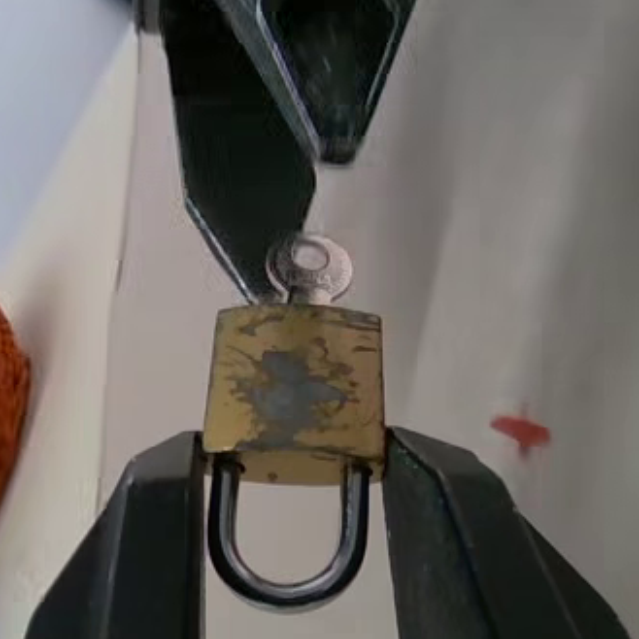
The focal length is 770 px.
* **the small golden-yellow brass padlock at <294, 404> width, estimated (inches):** 0.9
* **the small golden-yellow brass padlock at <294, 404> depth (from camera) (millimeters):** 95
